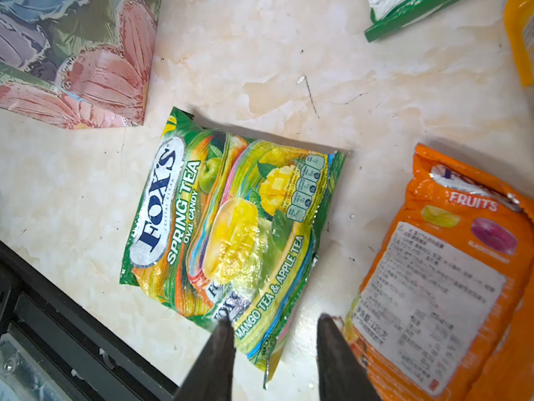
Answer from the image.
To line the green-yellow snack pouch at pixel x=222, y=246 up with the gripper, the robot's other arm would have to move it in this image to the right.
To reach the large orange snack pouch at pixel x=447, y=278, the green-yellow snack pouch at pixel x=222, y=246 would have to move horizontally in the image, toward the right.
